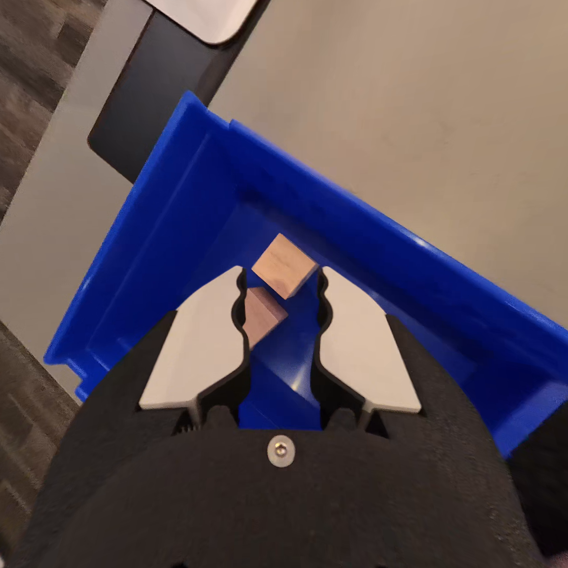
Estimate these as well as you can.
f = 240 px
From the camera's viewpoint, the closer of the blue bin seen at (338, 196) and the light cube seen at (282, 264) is the blue bin.
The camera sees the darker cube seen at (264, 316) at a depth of 19.9cm.
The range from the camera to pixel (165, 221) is 18.4cm.
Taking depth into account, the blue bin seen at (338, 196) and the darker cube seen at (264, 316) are 11.2cm apart.
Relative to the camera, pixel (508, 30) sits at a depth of 18.7cm.
